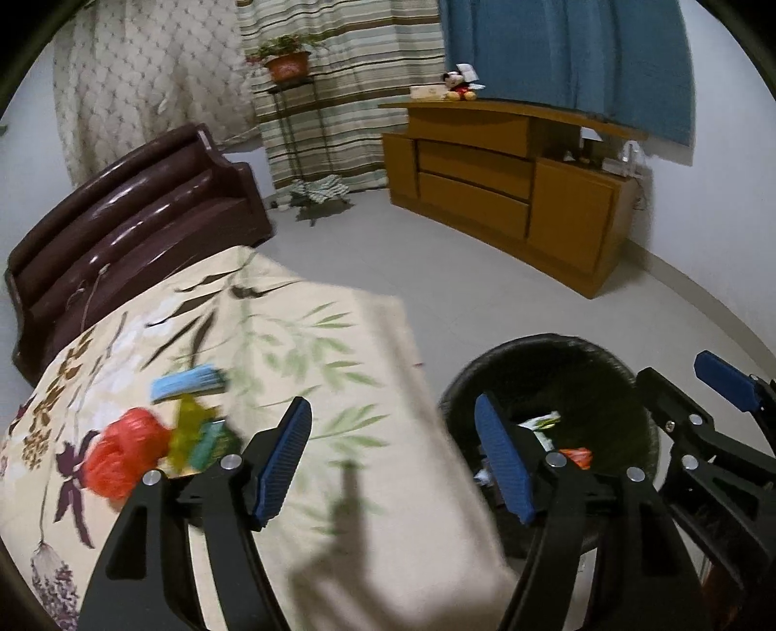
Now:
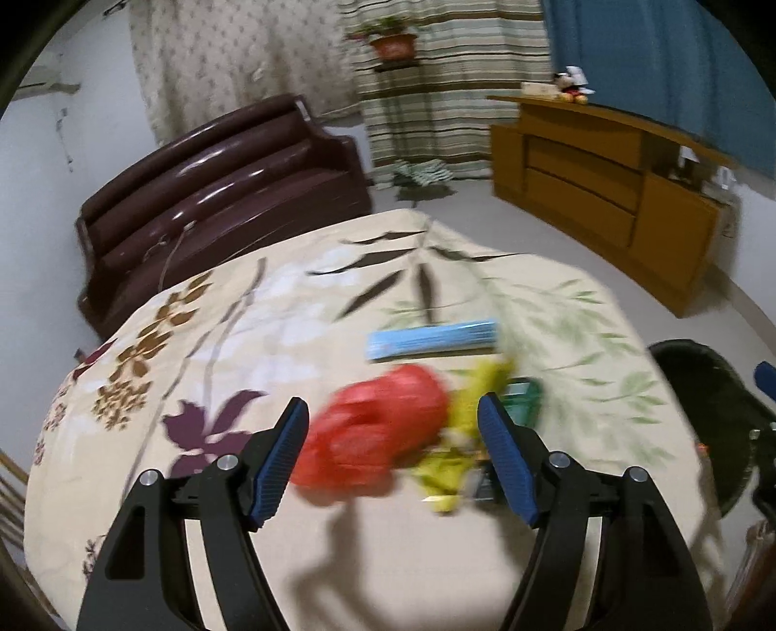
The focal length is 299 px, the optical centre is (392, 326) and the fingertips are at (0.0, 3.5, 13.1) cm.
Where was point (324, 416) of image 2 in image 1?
[96, 447]
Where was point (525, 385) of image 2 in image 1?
[220, 423]
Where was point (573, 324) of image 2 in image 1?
[302, 356]
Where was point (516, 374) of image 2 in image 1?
[223, 413]
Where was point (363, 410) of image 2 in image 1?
[112, 443]
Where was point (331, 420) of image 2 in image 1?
[97, 450]
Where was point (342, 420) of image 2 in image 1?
[102, 450]
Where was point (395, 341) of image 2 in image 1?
[159, 387]
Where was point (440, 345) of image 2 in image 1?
[183, 388]
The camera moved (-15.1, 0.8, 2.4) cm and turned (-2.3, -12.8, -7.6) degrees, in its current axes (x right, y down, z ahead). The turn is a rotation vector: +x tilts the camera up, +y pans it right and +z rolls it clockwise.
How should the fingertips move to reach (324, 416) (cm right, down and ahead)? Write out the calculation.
Same point in image 1: (96, 447)
Lens distortion: too large to triangulate
Depth ≈ 13.8 cm
Right of the camera ≈ -3.3 cm
Down from the camera ≈ 4.4 cm
Offset = (right, down, depth) - fingertips = (-3.3, 4.4, 13.8) - (0.0, 3.5, 13.1) = (-3.3, 0.9, 0.7) cm
Would the fingertips close on that exact spot? maybe
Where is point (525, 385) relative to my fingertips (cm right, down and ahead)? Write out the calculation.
Same point in image 1: (220, 423)
Lens distortion: too large to triangulate
Depth ≈ 14.6 cm
Right of the camera ≈ 7.1 cm
Down from the camera ≈ 3.1 cm
Offset = (right, down, depth) - fingertips = (7.1, 3.1, 14.6) - (0.0, 3.5, 13.1) = (7.1, -0.4, 1.5) cm
Would the fingertips close on that exact spot? no
